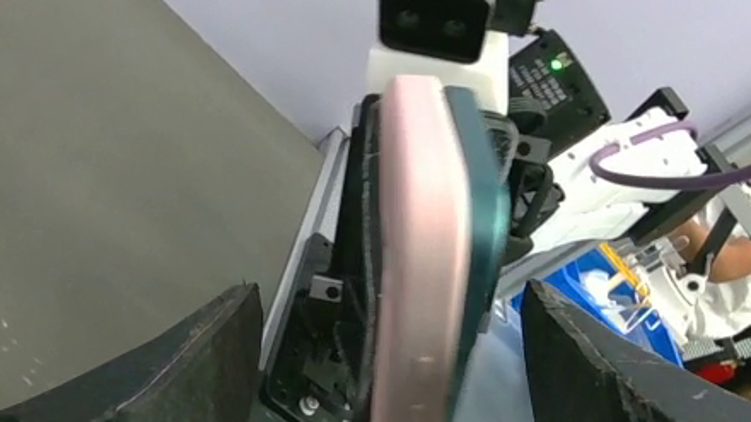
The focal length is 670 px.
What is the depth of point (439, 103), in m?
0.147
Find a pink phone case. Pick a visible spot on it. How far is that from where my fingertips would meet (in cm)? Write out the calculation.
Where the fingertips would meet: pixel (388, 299), depth ≈ 14.9 cm
Pink phone case: pixel (422, 169), depth ≈ 12.3 cm
Ahead = object depth - fingertip depth = 12.3 - 14.9 = -2.6 cm
Right of the fingertips ≈ 0.6 cm
Down from the fingertips ≈ -2.7 cm
Straight-line distance = √(ahead² + right² + down²) = √((-2.6)² + 0.6² + (-2.7)²) = 3.8 cm
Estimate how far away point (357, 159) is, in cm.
26.5
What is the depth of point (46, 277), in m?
0.375
